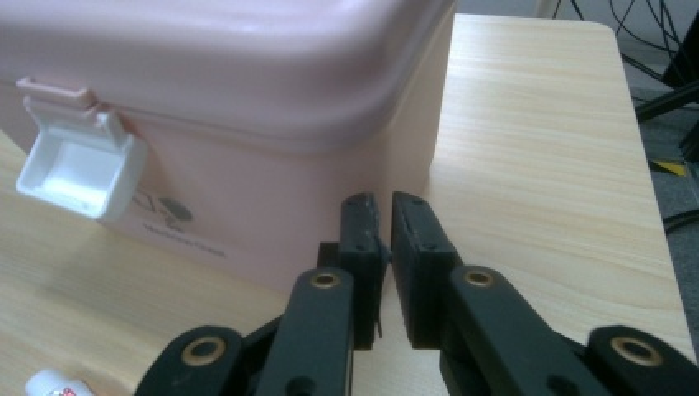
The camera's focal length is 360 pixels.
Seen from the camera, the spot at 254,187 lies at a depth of 13 cm.
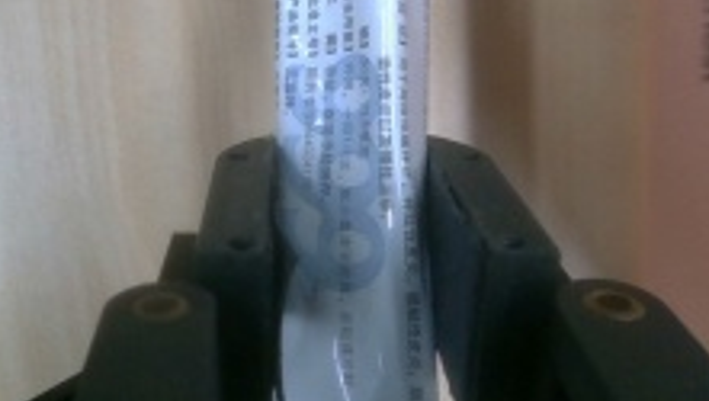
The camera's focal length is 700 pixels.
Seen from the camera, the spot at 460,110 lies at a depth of 18 cm.
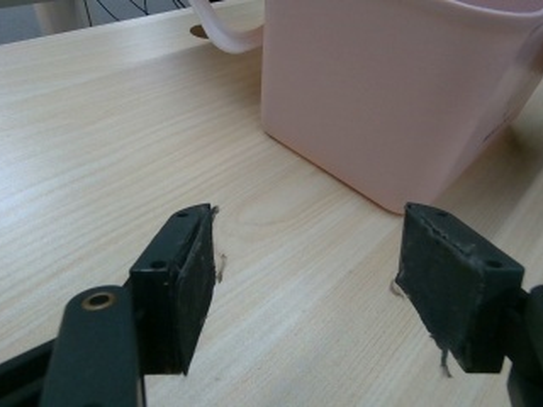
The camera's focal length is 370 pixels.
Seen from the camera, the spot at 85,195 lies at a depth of 23 cm.
